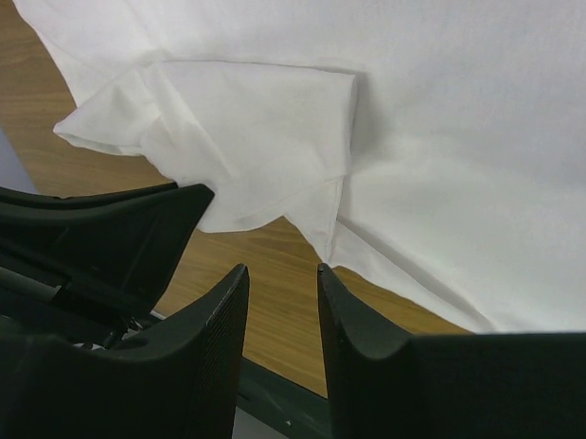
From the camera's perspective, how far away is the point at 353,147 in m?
0.201

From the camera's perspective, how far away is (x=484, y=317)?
0.206m

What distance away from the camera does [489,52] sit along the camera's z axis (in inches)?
5.68

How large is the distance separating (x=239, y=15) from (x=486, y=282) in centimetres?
19.5

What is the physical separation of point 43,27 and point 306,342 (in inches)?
13.72

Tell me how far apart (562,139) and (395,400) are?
148 millimetres

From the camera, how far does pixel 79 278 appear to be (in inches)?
7.17

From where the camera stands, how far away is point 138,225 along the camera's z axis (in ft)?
0.661

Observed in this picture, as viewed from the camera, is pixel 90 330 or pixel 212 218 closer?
pixel 90 330

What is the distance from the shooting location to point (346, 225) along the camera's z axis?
0.232 metres

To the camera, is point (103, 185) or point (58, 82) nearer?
point (58, 82)

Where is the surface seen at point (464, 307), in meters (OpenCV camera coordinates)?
(0.098, 0.051, 0.210)

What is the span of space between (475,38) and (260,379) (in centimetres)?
40.0

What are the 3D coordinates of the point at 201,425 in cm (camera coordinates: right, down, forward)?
(-1.9, 4.3, 7.6)

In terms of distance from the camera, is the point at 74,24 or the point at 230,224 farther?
the point at 74,24

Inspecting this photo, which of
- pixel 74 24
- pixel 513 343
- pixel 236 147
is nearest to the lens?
pixel 513 343

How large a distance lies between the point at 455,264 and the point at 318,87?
120 millimetres

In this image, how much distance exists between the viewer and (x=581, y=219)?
0.506ft

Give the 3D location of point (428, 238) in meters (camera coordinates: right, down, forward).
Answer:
(0.074, 0.011, 0.202)

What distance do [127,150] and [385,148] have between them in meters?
0.206

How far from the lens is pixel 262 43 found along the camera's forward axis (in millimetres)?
201

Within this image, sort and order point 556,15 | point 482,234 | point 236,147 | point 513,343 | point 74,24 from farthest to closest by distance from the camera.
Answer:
point 74,24
point 236,147
point 482,234
point 556,15
point 513,343

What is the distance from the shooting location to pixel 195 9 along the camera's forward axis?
0.215m
